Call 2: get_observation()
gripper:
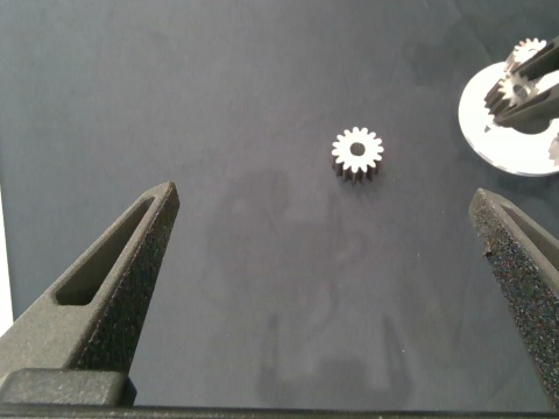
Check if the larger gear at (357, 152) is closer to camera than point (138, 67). yes
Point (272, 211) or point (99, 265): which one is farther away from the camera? point (272, 211)
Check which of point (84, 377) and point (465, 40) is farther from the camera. point (465, 40)
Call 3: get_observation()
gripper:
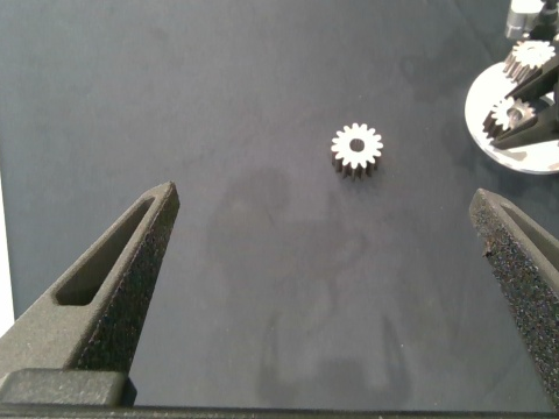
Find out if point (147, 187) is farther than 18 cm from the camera yes
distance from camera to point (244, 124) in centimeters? 43.0 cm
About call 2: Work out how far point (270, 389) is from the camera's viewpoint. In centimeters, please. 33.7 cm
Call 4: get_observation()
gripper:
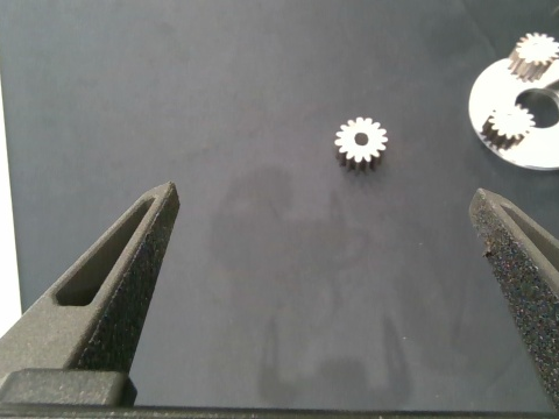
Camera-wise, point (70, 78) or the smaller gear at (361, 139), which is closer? the smaller gear at (361, 139)
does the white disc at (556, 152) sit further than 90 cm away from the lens no
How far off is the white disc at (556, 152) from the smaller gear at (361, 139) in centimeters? 20.1 cm
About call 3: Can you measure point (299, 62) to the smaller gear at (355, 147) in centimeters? 13.8 cm
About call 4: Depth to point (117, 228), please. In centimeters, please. 9.9 cm
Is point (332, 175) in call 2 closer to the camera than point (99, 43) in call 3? yes
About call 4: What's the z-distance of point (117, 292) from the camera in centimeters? 8.1 cm
